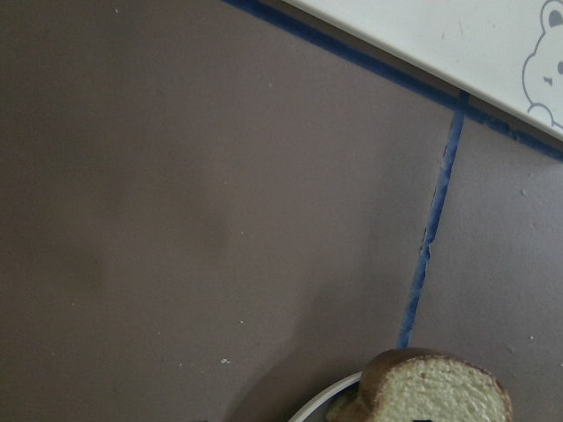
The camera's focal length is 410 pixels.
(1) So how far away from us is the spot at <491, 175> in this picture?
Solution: 0.311 meters
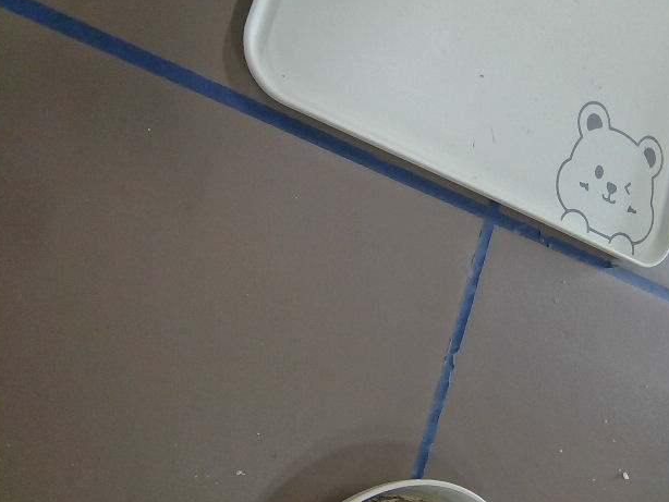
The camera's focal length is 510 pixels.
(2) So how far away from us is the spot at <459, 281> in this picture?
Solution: 0.355 meters
